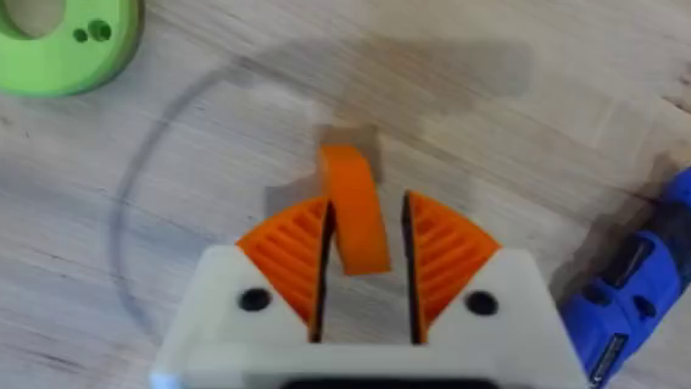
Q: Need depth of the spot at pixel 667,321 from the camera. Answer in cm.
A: 32.0 centimetres
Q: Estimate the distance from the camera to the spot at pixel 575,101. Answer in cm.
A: 26.8 centimetres
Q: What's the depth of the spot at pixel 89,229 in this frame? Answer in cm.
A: 25.0 centimetres
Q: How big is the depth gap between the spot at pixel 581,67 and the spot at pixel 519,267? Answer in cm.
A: 10.6 centimetres
